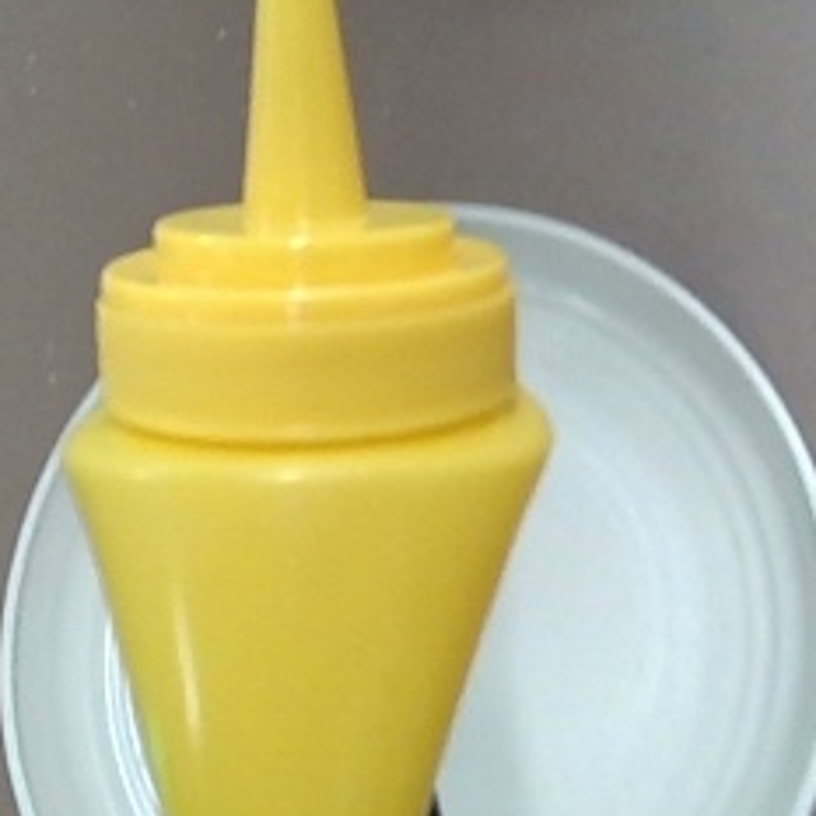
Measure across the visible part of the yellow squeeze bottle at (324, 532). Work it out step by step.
Actual size ≈ 3.6 cm
Edges: (68, 466), (499, 578)
Apparent size = √((499 − 68)² + (578 − 466)²) = 445 px
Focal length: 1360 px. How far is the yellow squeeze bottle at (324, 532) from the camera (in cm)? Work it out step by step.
Distance from the camera = focal length × actual size ÷ apparent size = 1360 × 3.6 ÷ 445 = 11.0 cm
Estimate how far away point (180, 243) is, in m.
0.108
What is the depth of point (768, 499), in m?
0.301
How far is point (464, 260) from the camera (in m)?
0.113
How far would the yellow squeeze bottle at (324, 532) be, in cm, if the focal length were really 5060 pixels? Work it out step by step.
Distance from the camera = focal length × actual size ÷ apparent size = 5060 × 3.6 ÷ 445 = 40.9 cm
